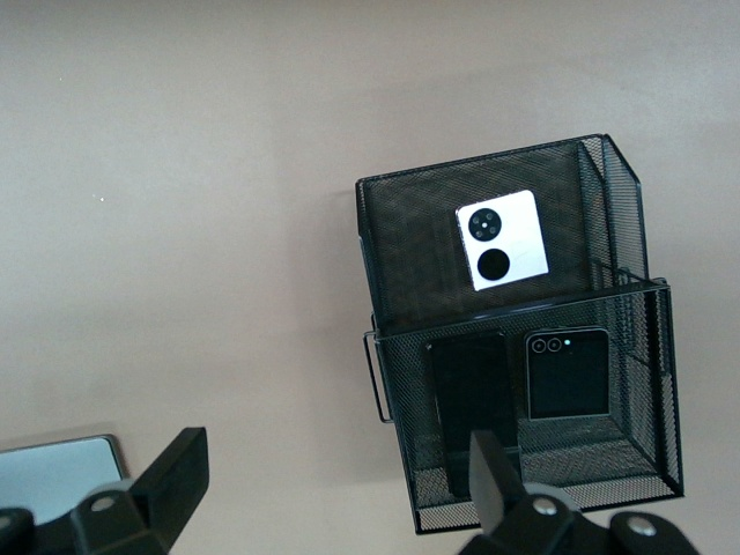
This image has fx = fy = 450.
Depth estimate for the folded black phone near (567, 372), please.
Answer:
Roughly 0.395 metres from the viewpoint.
How far into the scene is the long black phone near (473, 394), counting from the camera?
Answer:
Estimated at 0.408 metres.
dist the long black phone near (473, 394) to the folded black phone near (567, 372)?
Answer:
I get 0.085 metres.
between the spot at pixel (652, 68) and the spot at pixel (335, 509) which is further from camera
Answer:
It would be the spot at pixel (335, 509).
Q: distance between the spot at pixel (709, 29) and the spot at pixel (722, 285)?
Answer:
My estimate is 0.278 metres.
